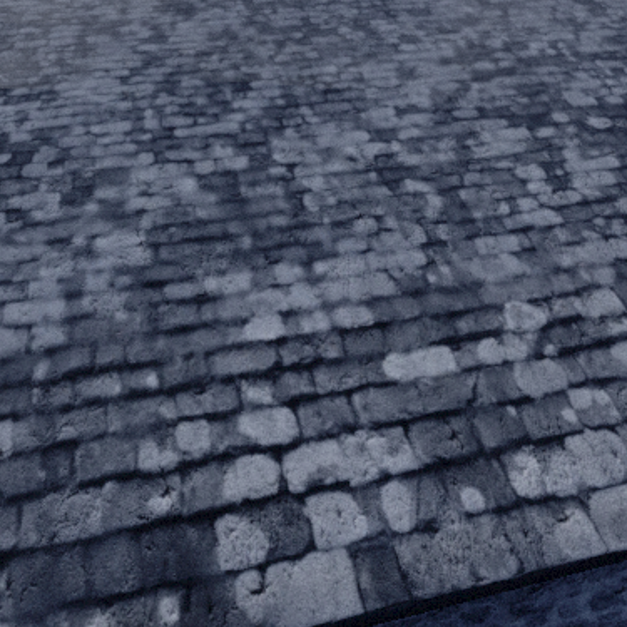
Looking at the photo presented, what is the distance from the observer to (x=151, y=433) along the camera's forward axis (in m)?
3.53

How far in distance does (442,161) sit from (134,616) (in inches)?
173

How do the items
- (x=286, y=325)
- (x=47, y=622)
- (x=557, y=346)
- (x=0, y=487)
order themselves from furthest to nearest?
(x=557, y=346) > (x=286, y=325) > (x=0, y=487) > (x=47, y=622)

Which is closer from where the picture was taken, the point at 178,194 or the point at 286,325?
the point at 286,325

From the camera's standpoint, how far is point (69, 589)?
3.05 metres

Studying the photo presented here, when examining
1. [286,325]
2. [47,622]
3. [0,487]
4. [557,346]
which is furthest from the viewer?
[557,346]

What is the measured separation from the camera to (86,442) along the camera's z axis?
11.2 ft

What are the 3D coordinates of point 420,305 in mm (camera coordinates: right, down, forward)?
(804, -101, 4371)

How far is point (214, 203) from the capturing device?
4536mm

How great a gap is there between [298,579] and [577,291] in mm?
3108

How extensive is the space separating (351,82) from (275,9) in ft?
5.69

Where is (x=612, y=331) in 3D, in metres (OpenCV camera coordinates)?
(2.25, 0.09, 4.55)

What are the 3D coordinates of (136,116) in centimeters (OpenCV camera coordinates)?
(-176, -197, 492)

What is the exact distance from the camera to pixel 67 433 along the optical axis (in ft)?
11.2

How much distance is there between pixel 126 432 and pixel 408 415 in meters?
1.90

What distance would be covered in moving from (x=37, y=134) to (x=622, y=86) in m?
6.40

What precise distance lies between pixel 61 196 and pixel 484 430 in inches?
148

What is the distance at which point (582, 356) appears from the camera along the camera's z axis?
439 centimetres

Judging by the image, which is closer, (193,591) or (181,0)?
(193,591)

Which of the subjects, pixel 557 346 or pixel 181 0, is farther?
pixel 181 0

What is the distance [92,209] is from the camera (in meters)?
4.29

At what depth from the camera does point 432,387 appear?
4049mm

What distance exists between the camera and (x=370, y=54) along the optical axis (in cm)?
597
